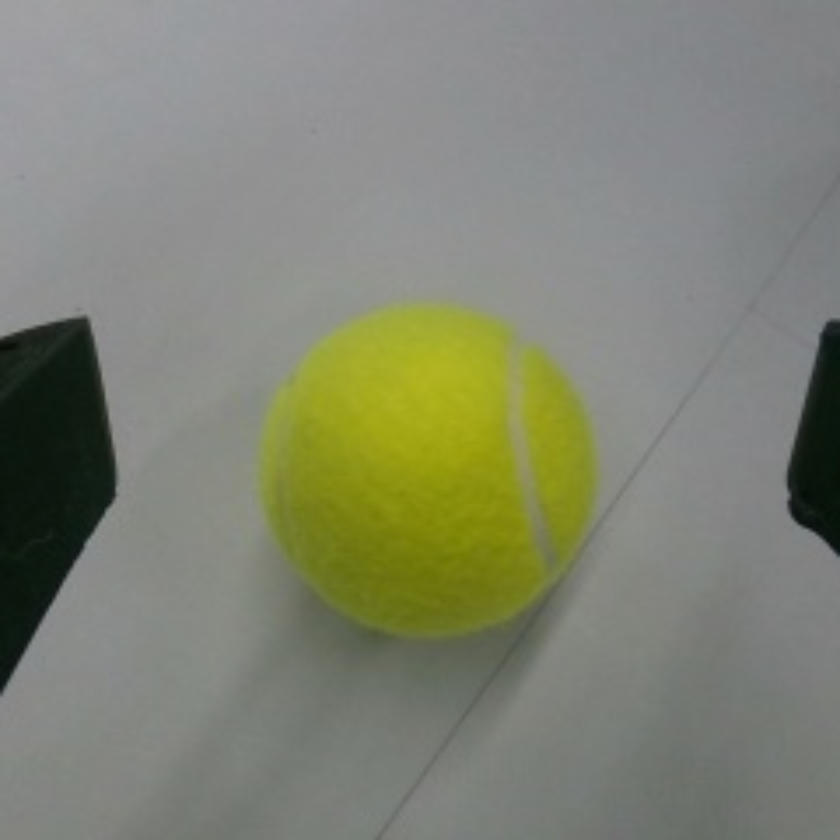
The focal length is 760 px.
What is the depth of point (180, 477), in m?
0.184
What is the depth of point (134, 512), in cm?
17.9
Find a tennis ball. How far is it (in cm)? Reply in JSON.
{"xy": [425, 463], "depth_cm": 12.5}
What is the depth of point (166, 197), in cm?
21.9
